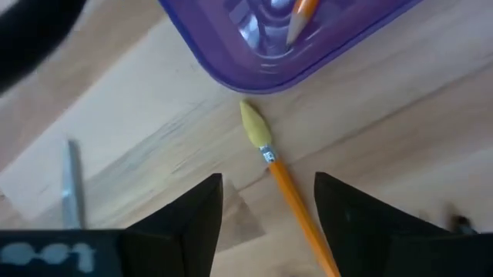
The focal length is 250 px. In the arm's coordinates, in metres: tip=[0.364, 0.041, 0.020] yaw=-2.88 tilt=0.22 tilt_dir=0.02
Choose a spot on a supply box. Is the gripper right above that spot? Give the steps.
Supply box: at (262, 46)
Where the gripper would land: (277, 164)
Error right in the image ≈ -0.008 m
Error up in the image ≈ 0.058 m
Image right, in the arm's axes = (cos(yaw), sin(yaw)) = (cos(-2.88), sin(-2.88)) = (-0.966, -0.259)
Image up, in the arm's axes = (-sin(yaw), cos(yaw)) = (0.259, -0.966)
Move = error right × image right + error up × image up = -0.008 × (-0.966, -0.259) + 0.058 × (0.259, -0.966) = (0.023, -0.054) m
Goal = tip + move = (0.364, 0.041) + (0.023, -0.054) = (0.387, -0.013) m
Length of the move = √(0.023² + (-0.054)²) = 0.059 m
Lined up (within 0.02 m)? 0.059 ≥ 0.02, so no
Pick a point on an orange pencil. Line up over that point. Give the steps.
Orange pencil: at (296, 204)
Where the gripper would land: (277, 164)
Error right in the image ≈ 0.012 m
Error up in the image ≈ -0.023 m
Image right, in the arm's axes = (cos(yaw), sin(yaw)) = (cos(-2.88), sin(-2.88)) = (-0.966, -0.259)
Image up, in the arm's axes = (-sin(yaw), cos(yaw)) = (0.259, -0.966)
Move = error right × image right + error up × image up = 0.012 × (-0.966, -0.259) + (-0.023) × (0.259, -0.966) = (-0.018, 0.019) m
Goal = tip + move = (0.364, 0.041) + (-0.018, 0.019) = (0.346, 0.060) m
Length of the move = √((-0.018)² + 0.019²) = 0.026 m
Already lined up (within 0.02 m)? 0.026 ≥ 0.02, so no
